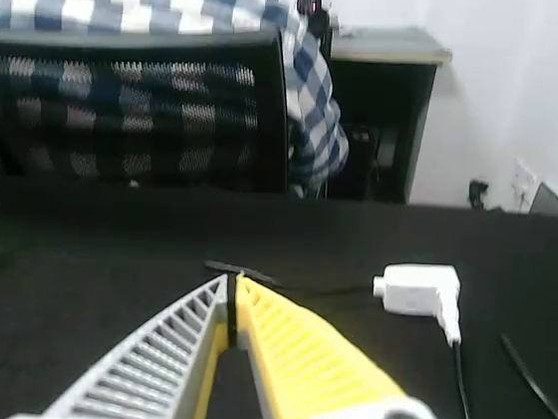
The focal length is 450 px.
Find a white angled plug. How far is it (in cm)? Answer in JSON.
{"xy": [417, 291], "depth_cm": 31.0}
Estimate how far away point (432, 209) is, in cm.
45.3
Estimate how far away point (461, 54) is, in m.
1.434
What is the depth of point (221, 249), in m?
0.382
